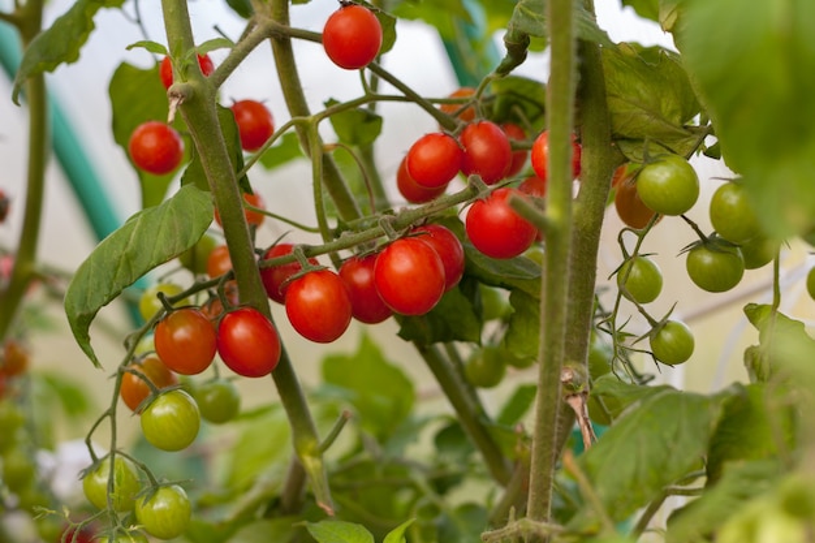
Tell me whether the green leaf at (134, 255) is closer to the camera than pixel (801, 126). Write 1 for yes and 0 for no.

0

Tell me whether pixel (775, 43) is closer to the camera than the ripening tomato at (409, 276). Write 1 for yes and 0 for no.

1

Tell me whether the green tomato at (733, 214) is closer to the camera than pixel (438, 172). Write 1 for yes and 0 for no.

1

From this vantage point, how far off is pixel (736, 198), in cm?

51 cm, roughly.

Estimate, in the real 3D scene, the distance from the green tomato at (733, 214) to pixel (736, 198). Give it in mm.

Straight line: 6 mm.

